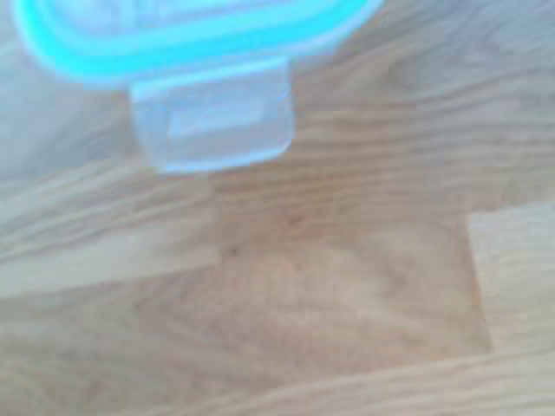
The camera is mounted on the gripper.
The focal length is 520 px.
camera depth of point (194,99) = 22.1 cm
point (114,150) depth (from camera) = 23.0 cm
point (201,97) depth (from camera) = 22.1 cm
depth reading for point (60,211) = 23.3 cm
